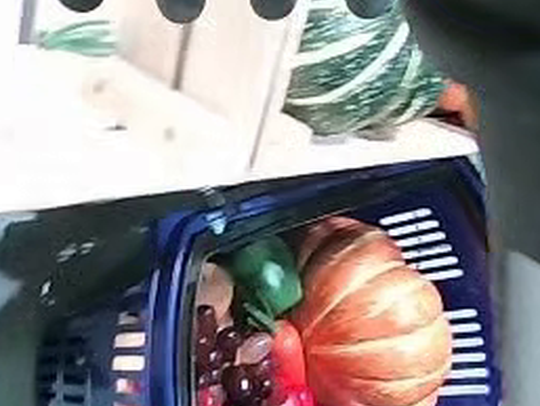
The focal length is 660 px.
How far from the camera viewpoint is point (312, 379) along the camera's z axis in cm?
65.5

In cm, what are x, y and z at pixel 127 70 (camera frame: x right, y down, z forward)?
(-8.1, -7.4, 36.3)

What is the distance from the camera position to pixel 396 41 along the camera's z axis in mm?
379

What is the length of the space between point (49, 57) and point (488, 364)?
22.30 inches

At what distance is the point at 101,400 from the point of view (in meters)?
0.490

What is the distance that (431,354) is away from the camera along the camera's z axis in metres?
0.649

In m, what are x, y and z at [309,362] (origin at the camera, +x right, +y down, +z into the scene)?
(0.037, 0.154, 0.654)

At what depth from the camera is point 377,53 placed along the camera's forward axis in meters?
0.380

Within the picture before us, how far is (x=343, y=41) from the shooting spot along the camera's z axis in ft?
1.203

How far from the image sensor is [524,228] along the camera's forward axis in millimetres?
74

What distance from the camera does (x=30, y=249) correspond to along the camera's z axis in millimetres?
647

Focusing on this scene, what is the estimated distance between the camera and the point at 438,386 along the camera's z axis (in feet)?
2.160

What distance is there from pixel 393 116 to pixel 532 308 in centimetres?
35.4

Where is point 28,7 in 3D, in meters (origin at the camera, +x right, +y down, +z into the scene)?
(-0.134, -0.108, 0.351)

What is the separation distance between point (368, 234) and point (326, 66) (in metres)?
0.325

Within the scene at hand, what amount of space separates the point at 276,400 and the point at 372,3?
18.63 inches

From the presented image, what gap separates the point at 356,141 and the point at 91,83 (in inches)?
6.59
